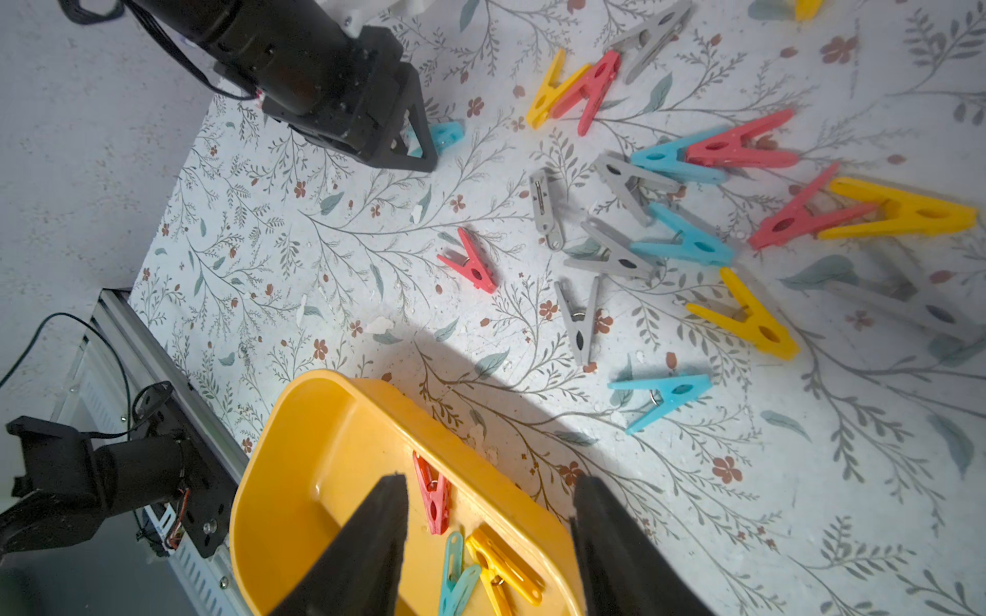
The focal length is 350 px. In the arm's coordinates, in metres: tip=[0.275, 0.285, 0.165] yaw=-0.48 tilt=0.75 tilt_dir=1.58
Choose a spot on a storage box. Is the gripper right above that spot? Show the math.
Storage box: pixel (257, 480)
Spot straight below the gripper: (579, 423)
Offset right in the image ≈ -0.230 m
Offset up in the image ≈ -0.046 m
Image right, in the arm's axes = (cos(yaw), sin(yaw)) = (cos(-0.48), sin(-0.48)) = (0.887, -0.462)
Image up, in the arm's axes = (-sin(yaw), cos(yaw)) = (0.462, 0.887)
Move = offset right · image right + offset up · image up = -0.230 · (0.887, -0.462) + (-0.046) · (0.462, 0.887) = (-0.225, 0.065) m
Target = tip + move = (0.275, 0.285) + (-0.225, 0.065) = (0.050, 0.350) m
Distance to move = √((-0.225)² + 0.065²) = 0.234 m
Lined up (within 0.02 m)? 0.234 ≥ 0.02, so no
